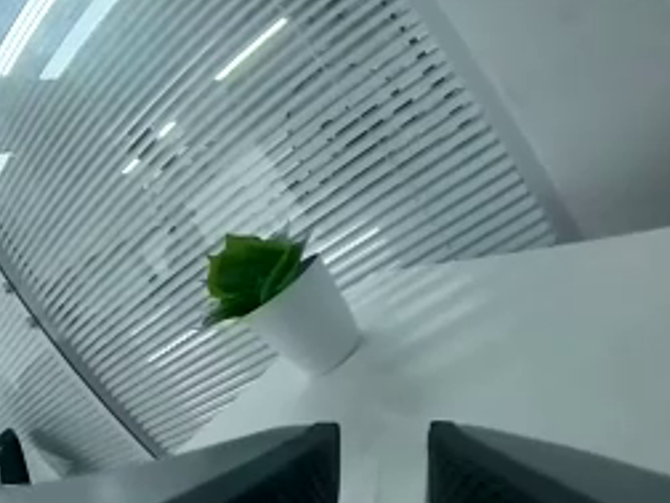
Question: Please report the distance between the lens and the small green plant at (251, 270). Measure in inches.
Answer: 14.8 in

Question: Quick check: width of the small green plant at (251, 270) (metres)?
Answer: 0.084 m

